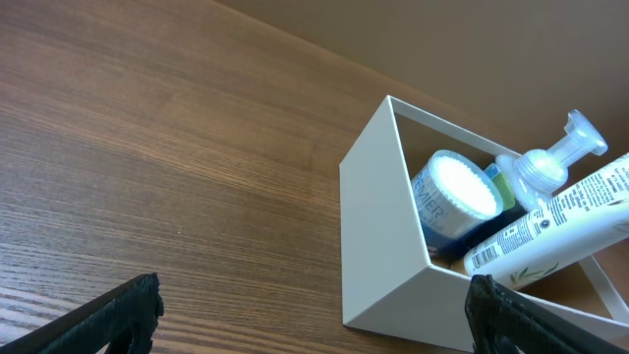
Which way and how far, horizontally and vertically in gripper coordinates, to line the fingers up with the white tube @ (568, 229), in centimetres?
Right: 18.6 centimetres; down: 6.4 centimetres
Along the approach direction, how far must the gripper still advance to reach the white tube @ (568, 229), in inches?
4.8 inches
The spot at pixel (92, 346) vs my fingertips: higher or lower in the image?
Lower
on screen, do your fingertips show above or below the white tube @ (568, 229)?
Below
